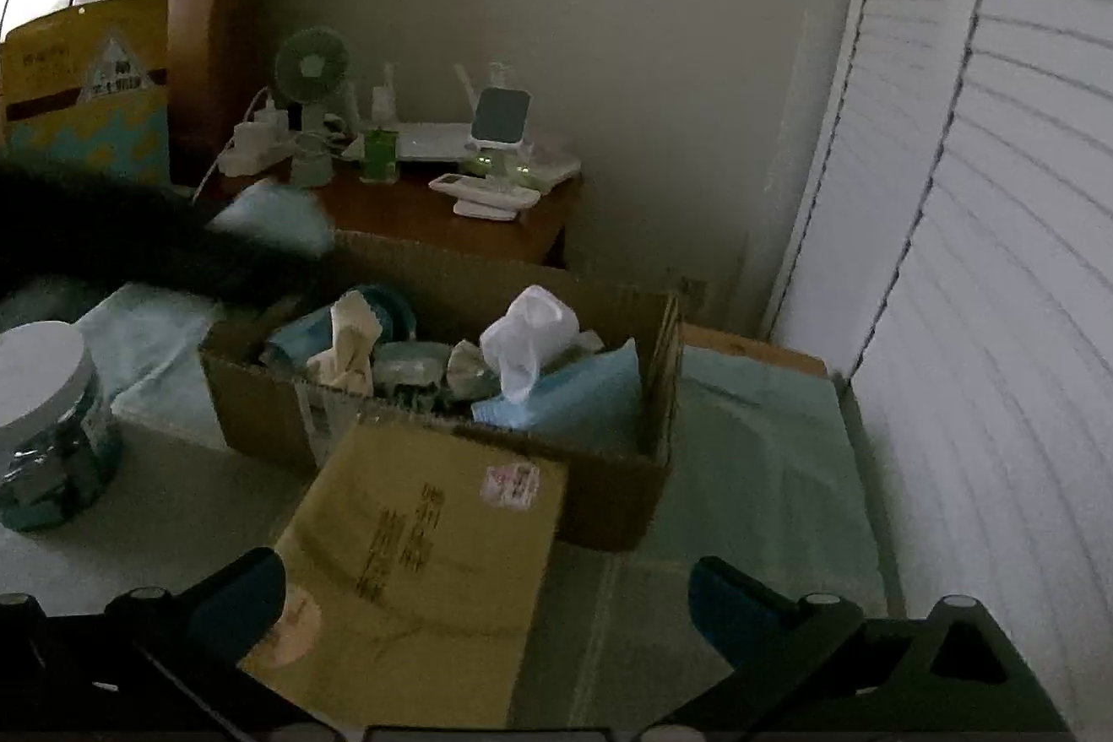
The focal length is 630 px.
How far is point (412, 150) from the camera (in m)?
0.803
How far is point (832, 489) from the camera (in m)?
0.325
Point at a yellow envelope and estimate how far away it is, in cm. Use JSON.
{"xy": [419, 569], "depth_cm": 20.4}
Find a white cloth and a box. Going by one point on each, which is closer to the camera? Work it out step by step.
White cloth: at (533, 333), depth ≈ 29.8 cm
Box: at (596, 484), depth ≈ 26.0 cm
Compare the depths: 26.0 < 29.8
Closer to the camera: box
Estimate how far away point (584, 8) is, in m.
0.746
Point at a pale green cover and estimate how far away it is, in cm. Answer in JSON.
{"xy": [757, 510], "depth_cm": 31.0}
